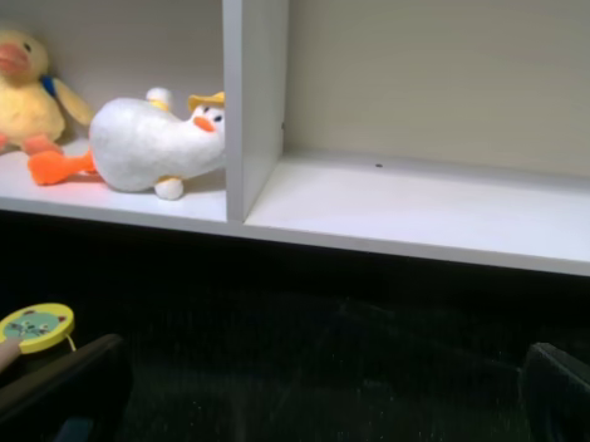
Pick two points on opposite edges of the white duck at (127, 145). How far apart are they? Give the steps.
Real size: about 7.2 cm
Endpoints: (124, 190), (131, 99)
Apparent size = sqrt((131 - 124)^2 + (190 - 99)^2) = 91 px
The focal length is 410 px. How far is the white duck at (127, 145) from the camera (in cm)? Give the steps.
Depth = focal length * real size / apparent size = 410 * 7.2 / 91 = 32.4 cm
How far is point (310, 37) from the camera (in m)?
0.43
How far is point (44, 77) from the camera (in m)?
0.40
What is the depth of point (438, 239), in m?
0.32
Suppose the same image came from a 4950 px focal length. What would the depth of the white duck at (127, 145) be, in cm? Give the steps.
Depth = focal length * real size / apparent size = 4950 * 7.2 / 91 = 391.6 cm
